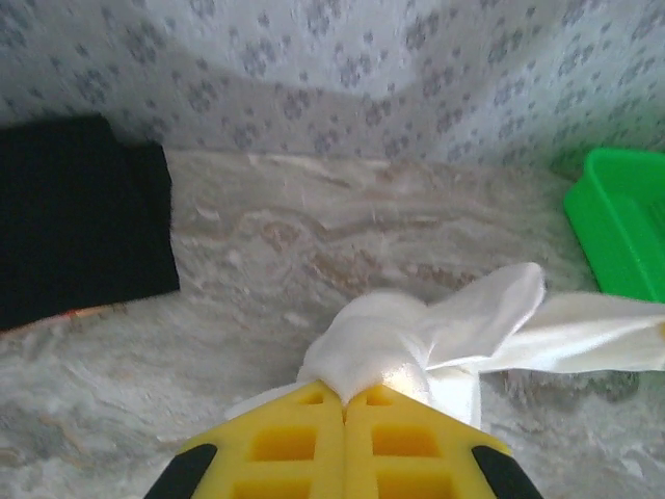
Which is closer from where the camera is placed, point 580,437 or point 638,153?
point 580,437

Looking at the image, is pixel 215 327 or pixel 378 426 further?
pixel 215 327

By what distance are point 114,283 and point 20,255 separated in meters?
0.089

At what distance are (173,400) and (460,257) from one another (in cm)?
43.7

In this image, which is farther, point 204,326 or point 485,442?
point 204,326

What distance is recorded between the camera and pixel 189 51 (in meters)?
0.429

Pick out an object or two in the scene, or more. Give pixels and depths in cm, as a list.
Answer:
- black t-shirt (73, 224): 41.9 cm

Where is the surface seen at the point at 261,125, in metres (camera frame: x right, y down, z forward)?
(-0.102, -0.168, 0.547)

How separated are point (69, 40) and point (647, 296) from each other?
2.549 feet

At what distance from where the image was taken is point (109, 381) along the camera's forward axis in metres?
0.416

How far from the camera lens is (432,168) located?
0.686m

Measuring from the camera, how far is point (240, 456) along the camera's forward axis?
6.1cm

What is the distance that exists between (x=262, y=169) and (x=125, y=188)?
192 mm

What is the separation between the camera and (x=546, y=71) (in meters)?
0.539

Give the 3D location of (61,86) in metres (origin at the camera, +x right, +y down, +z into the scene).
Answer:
(-0.302, -0.179, 0.442)

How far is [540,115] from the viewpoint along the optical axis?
2.046 feet

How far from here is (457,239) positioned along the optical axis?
0.635 metres

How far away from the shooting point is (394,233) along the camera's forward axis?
0.604 m
